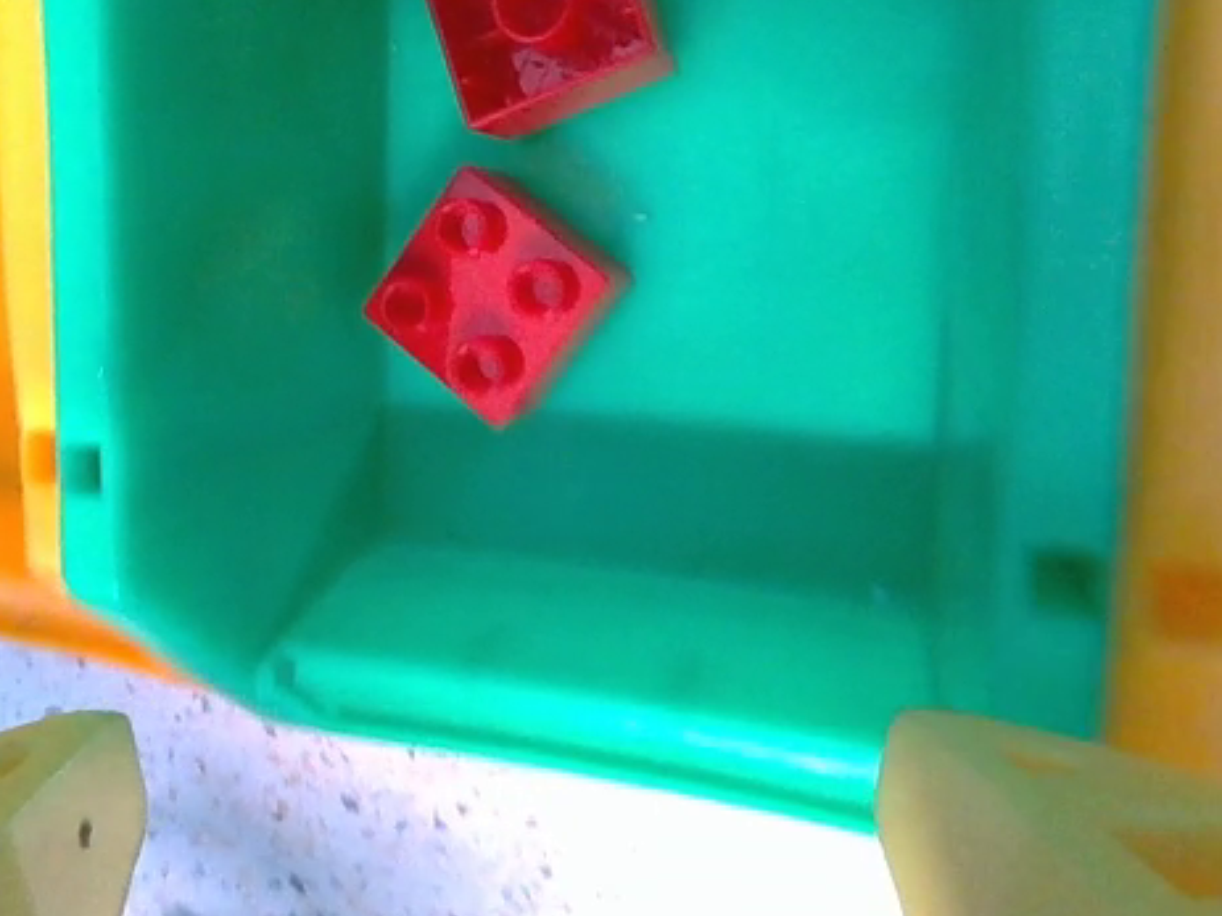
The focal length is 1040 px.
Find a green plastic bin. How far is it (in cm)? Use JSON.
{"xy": [808, 505], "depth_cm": 17.5}
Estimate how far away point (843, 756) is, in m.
0.139
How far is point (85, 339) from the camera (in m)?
0.129
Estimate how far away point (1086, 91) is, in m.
0.089
